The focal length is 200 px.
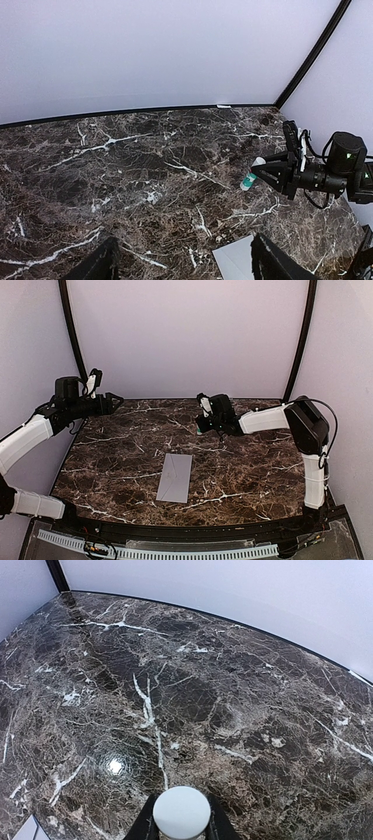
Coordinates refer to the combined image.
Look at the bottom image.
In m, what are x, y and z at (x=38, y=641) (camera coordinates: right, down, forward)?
(-0.301, -0.125, 0.337)

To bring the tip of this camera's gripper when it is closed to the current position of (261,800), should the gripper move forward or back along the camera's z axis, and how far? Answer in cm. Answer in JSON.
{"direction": "forward", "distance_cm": 6.9}

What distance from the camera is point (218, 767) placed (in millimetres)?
185

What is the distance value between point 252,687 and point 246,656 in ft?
0.169

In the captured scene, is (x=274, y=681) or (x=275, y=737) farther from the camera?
(x=274, y=681)

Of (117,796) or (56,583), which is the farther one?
(56,583)

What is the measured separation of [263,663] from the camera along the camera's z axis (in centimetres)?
25.5

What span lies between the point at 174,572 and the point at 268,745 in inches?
13.02

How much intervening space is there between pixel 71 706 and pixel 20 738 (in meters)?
0.096

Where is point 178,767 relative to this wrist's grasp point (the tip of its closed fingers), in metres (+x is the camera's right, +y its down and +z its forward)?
(-0.003, 0.013, 0.095)

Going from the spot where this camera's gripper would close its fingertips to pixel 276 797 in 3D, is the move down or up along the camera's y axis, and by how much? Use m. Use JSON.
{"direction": "down", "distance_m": 0.041}

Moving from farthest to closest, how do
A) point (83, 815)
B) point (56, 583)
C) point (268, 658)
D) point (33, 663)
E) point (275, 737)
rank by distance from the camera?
1. point (56, 583)
2. point (33, 663)
3. point (268, 658)
4. point (275, 737)
5. point (83, 815)

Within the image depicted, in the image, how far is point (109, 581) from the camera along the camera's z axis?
0.416 m

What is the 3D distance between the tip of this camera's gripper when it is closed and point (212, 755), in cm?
10.3

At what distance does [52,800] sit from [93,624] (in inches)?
11.99

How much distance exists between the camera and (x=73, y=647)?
1.005ft

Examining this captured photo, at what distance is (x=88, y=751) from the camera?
20.2 cm

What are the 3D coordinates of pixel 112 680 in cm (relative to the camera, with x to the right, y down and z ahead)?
(-9.1, -2.7, 25.5)

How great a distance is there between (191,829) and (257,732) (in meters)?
0.158

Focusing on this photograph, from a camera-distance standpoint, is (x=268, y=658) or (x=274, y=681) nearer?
(x=274, y=681)

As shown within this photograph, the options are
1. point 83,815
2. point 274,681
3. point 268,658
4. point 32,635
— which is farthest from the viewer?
point 32,635

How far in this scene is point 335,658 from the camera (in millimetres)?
269

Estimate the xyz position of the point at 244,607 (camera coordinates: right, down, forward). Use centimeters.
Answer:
(11.0, -16.2, 30.9)

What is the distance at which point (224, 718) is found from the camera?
21.4 cm

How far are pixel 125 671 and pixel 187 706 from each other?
0.102 metres

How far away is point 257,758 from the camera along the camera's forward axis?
0.186 metres

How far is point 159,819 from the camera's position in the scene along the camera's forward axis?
0.069 metres
